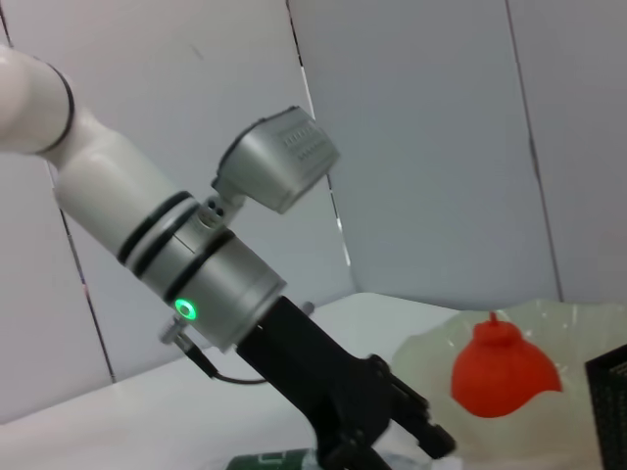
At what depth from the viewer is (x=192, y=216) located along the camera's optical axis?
1.205ft

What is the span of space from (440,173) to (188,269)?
1.549ft

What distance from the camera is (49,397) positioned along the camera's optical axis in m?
0.806

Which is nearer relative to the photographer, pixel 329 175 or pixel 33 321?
pixel 33 321

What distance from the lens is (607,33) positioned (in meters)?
0.528

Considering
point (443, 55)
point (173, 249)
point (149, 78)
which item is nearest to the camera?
point (173, 249)

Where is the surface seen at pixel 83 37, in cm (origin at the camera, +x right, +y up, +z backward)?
(-31.3, 26.4, -79.4)

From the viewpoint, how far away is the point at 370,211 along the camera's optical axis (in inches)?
35.85

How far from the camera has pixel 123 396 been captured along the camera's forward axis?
0.769 metres

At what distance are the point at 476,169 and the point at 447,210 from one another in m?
0.078

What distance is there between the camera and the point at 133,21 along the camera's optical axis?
2.695ft

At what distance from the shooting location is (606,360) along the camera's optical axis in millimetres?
301

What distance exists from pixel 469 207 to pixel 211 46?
44.3cm

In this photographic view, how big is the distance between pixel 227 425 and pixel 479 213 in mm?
380

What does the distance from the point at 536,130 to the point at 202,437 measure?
462mm

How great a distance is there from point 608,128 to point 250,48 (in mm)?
541

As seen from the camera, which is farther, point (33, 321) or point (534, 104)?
point (33, 321)

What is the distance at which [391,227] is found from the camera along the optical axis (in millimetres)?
876

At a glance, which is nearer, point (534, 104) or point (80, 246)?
point (534, 104)

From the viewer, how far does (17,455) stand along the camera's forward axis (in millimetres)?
658

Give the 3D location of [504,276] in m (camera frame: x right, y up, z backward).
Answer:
(0.221, -0.048, -0.716)

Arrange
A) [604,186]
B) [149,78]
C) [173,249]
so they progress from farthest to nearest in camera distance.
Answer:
[149,78] → [604,186] → [173,249]

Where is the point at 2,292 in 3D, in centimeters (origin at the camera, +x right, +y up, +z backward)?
(-41.3, -7.3, -77.9)
